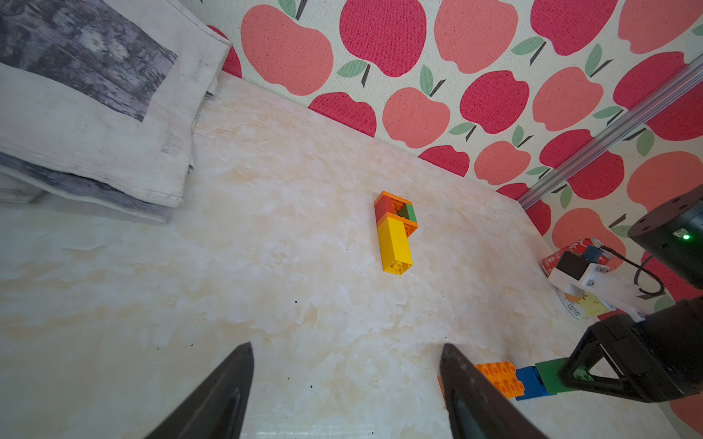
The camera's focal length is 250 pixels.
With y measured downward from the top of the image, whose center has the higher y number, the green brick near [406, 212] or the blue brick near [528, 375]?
the blue brick
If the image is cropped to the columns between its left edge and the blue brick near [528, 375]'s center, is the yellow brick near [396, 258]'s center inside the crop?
yes
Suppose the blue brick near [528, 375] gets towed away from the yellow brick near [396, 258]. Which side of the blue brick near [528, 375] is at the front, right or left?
right
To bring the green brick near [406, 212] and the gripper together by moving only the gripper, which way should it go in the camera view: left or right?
right
